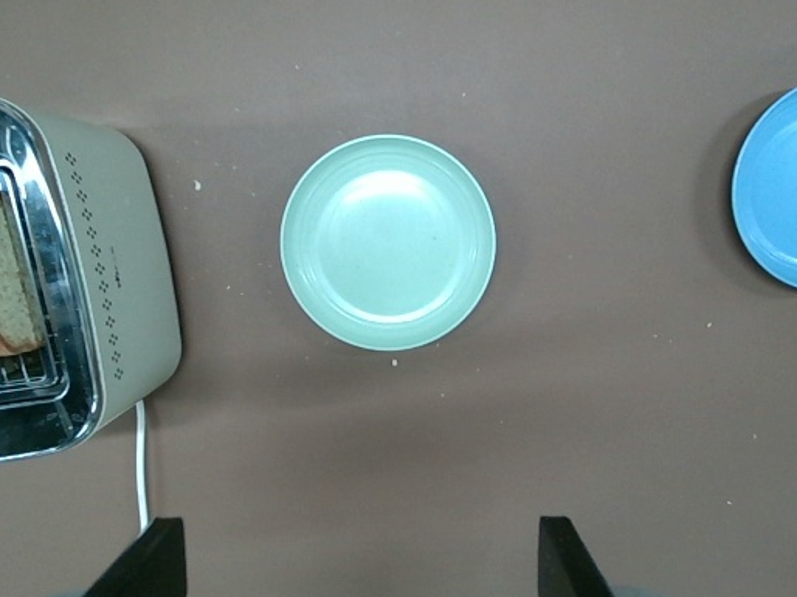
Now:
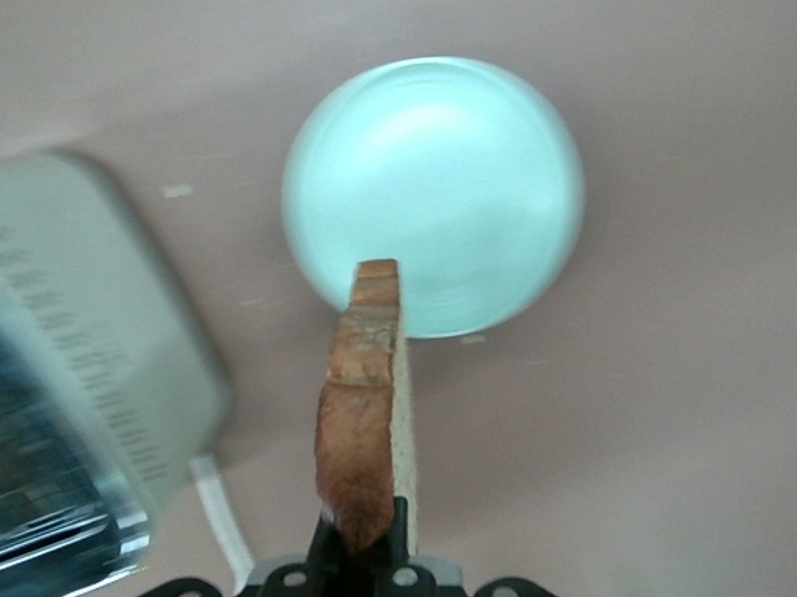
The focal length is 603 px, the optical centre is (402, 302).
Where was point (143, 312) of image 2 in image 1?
[147, 255]
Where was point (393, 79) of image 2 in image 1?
[381, 146]
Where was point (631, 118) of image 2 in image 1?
[547, 221]
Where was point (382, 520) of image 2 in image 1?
on the gripper
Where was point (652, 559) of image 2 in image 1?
out of view
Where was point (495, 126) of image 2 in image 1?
[447, 200]
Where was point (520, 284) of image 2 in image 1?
[439, 325]
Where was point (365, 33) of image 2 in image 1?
[370, 111]
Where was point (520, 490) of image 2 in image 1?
[402, 509]
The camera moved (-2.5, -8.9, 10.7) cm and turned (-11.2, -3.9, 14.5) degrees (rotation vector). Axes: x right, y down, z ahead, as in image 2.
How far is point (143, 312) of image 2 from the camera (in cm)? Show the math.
Match in image 1: (147, 255)
Lens distortion: small
With the camera's turn undone = (147, 255) rotated by (11.2, 3.9, -14.5) degrees = (170, 198)
Parallax in y = 198 - 312 = -114 px
Pixels from centre = 198 - 302 = -104 px
Depth = (focal length · move down - pixels from centre · move ahead) / parallax = (603 · (-8.9) - (-104) · 10.7) / (-114) = (-5366.7 - (-1112.8)) / (-114) = -4253.9 / (-114) = 37.3 cm
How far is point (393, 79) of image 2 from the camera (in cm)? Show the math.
Match in image 1: (381, 146)
Lens distortion: small
With the camera's turn undone = (381, 146) rotated by (11.2, 3.9, -14.5) degrees = (365, 20)
Parallax in y = 20 - 79 = -59 px
Pixels from centre = 20 - 302 = -282 px
Depth = (focal length · move down - pixels from centre · move ahead) / parallax = (603 · (-8.9) - (-282) · 10.7) / (-59) = (-5366.7 - (-3017.4)) / (-59) = -2349.3 / (-59) = 39.8 cm
